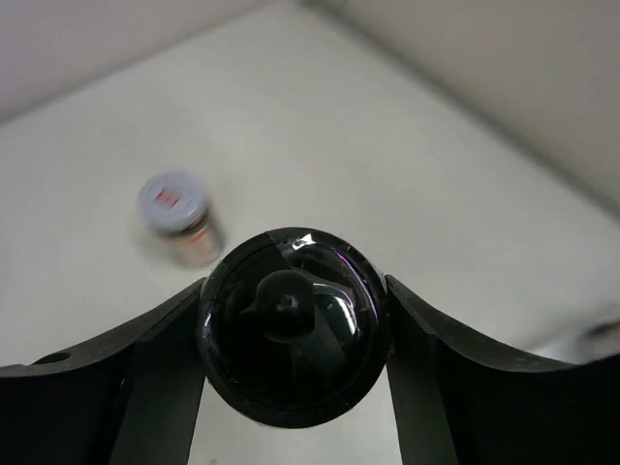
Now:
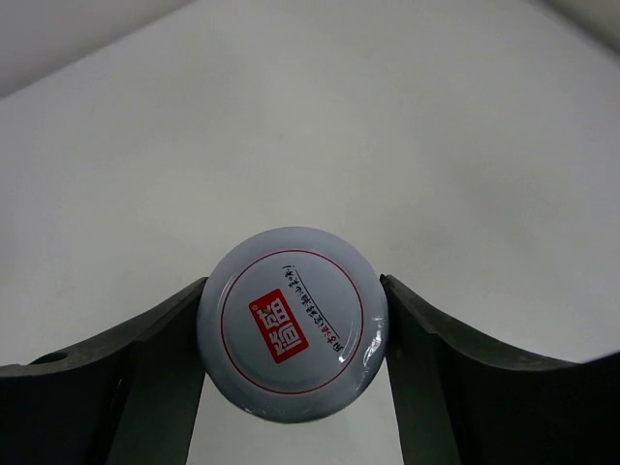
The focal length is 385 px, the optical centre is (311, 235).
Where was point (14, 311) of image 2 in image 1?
[13, 292]
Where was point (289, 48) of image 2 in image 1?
[229, 81]
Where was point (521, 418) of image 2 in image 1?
on the gripper
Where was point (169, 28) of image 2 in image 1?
[127, 67]
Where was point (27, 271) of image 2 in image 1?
[22, 260]
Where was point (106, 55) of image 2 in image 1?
[72, 88]
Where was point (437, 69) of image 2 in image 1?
[340, 94]
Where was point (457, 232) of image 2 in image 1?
[363, 199]
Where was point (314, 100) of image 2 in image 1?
[253, 118]
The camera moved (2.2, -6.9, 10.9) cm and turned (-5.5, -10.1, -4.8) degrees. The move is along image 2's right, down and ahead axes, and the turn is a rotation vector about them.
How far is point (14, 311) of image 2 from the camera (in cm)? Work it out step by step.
Match in image 1: (13, 292)
Lens distortion: small
With the camera's turn undone = (13, 292) rotated by (5.5, 10.1, 4.8) degrees = (109, 231)
Parallax in x = 109 - 14 = 95 px
Pixels from centre = 109 - 311 = -202 px
Depth = (focal length · move right - pixels from centre · move ahead) / parallax = (385 · 2.2 - (-202) · 10.9) / 95 = (847 - (-2201.8)) / 95 = 3048.8 / 95 = 32.1 cm
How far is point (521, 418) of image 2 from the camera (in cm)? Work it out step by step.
Match in image 1: it moves with the camera, so can't triangulate
Estimated depth ≈ 5.2 cm
